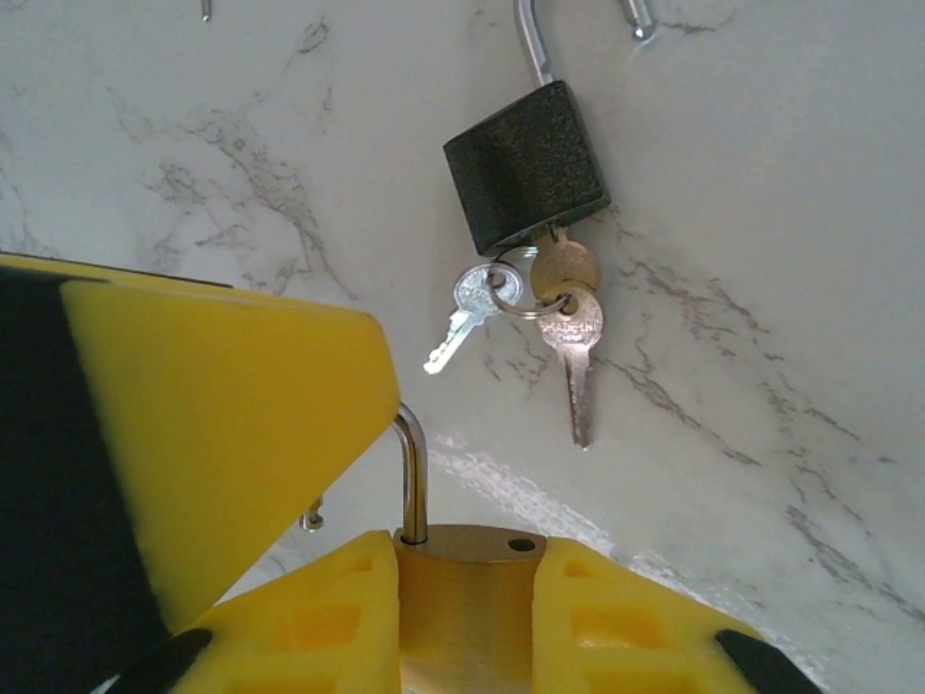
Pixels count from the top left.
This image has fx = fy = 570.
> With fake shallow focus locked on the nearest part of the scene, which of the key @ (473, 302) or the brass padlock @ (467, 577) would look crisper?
The brass padlock
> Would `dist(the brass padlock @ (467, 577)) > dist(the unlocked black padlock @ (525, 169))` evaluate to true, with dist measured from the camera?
No
